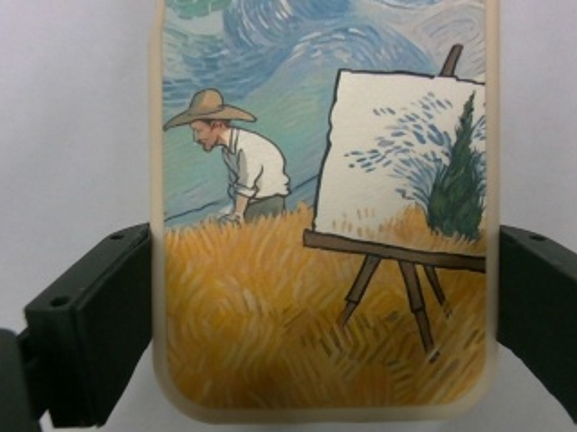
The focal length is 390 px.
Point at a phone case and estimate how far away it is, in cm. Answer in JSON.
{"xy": [323, 98], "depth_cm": 8.1}
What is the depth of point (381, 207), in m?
0.081
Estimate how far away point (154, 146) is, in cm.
8.2
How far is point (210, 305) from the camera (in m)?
0.082
